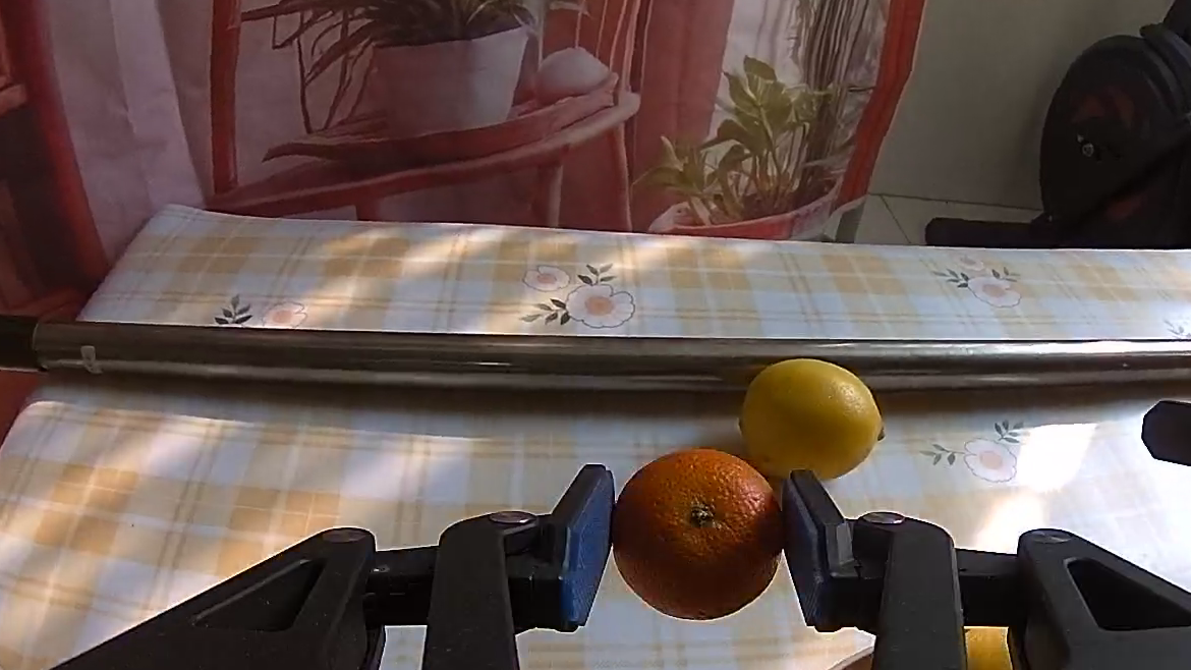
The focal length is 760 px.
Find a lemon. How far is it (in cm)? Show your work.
Pixel: (812, 417)
Opposite edges: (739, 419), (882, 419)
Apparent size = 882 - 739 = 143 px
Physical size ~ 6.4 cm
Depth = focal length * physical size / apparent size = 760 * 6.4 / 143 = 34.0 cm
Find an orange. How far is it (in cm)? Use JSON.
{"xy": [700, 535], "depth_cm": 13.0}
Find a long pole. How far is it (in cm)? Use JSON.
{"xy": [668, 356], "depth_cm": 36.3}
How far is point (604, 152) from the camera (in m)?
0.766
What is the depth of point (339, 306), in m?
0.398
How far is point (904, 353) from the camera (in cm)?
38.5
